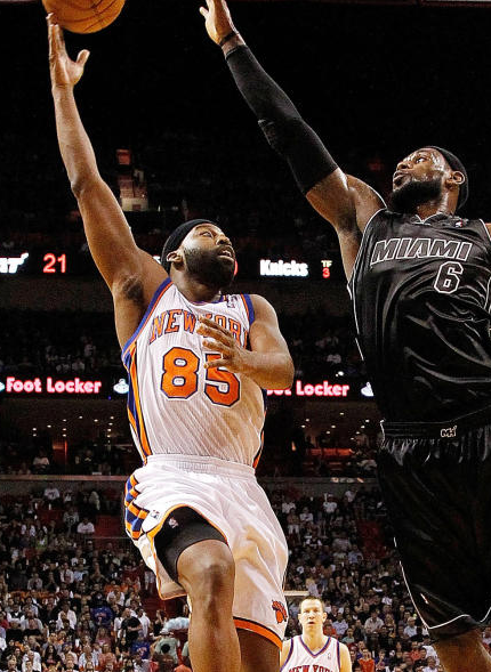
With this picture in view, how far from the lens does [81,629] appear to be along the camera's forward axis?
2466 centimetres

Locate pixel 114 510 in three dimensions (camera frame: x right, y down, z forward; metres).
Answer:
(-3.11, 4.18, 33.47)

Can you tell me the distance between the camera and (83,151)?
5.50 metres

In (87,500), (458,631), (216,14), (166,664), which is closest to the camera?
(458,631)

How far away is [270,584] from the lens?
4973 millimetres

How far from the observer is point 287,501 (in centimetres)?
3403

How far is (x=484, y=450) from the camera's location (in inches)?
182

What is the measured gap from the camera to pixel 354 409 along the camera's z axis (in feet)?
126

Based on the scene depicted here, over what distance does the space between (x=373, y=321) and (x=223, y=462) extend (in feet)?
2.55

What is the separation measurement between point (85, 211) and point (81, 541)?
83.7 feet

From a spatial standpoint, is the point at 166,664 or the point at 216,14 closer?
the point at 216,14

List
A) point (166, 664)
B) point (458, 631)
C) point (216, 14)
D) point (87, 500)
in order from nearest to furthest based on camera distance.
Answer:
point (458, 631), point (216, 14), point (166, 664), point (87, 500)

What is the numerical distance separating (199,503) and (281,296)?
1336 inches

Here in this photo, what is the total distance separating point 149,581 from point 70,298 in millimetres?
9776

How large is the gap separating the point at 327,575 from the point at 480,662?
2470cm

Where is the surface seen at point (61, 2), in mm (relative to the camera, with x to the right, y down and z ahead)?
(-756, -1372, 5736)

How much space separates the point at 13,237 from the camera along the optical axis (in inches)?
1412

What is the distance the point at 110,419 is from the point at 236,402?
33152mm

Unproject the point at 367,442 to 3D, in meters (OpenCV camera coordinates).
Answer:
(3.28, 2.86, 37.17)

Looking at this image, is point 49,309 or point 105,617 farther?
point 49,309

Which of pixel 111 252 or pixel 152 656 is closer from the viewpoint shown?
pixel 111 252

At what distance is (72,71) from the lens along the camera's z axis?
566 centimetres

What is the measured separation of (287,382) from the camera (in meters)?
4.68
